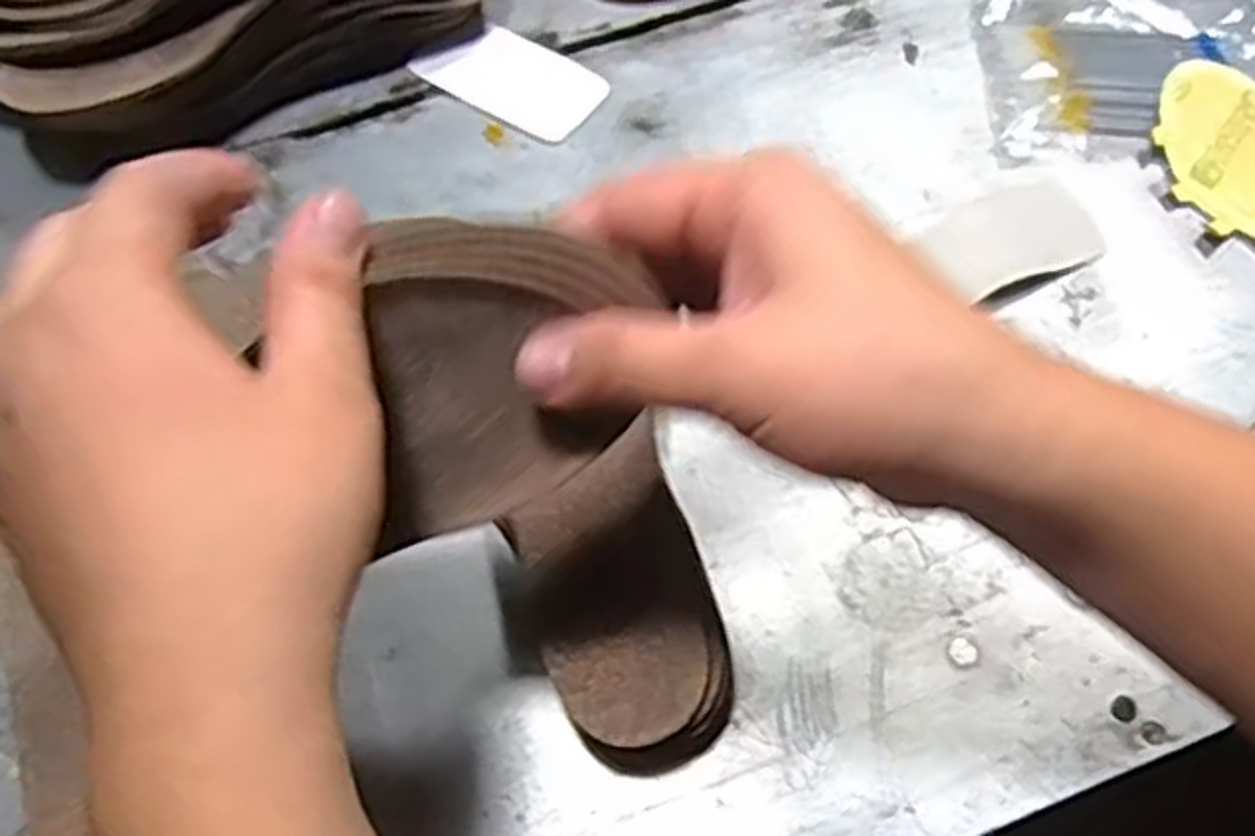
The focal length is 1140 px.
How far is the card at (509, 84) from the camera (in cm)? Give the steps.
Endpoints: (415, 59), (568, 139)
Actual size ≈ 9.1 cm
Apparent size = √((568 - 415)² + (139 - 59)²) = 173 px
Distance from the camera = focal length · actual size / apparent size = 1140 · 9.1 / 173 = 60.0 cm
